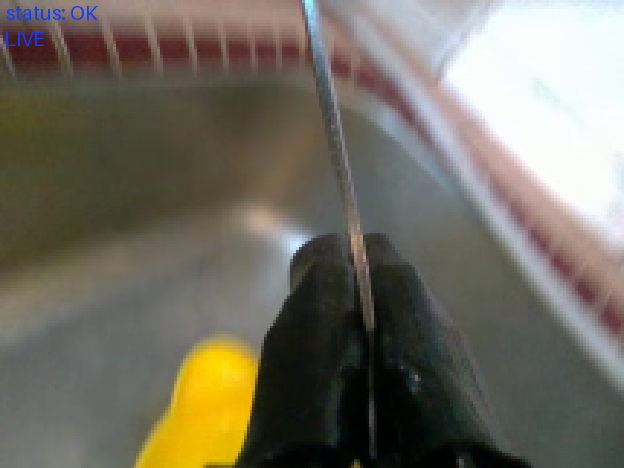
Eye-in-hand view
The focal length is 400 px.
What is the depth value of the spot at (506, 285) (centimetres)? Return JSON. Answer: {"result_cm": 23.0}
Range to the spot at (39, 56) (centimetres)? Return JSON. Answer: {"result_cm": 14.1}
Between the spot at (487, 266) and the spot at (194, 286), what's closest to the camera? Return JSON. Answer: {"result": "spot at (487, 266)"}
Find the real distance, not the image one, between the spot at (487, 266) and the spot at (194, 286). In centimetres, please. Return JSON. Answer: {"result_cm": 19.5}
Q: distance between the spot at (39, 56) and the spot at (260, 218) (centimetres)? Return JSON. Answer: {"result_cm": 18.4}
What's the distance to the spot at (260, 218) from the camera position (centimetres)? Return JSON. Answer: {"result_cm": 30.5}
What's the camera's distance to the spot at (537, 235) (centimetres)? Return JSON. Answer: {"result_cm": 25.0}
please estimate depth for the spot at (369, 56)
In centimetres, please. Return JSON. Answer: {"result_cm": 28.3}
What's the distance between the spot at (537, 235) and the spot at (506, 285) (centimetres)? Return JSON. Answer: {"result_cm": 4.7}
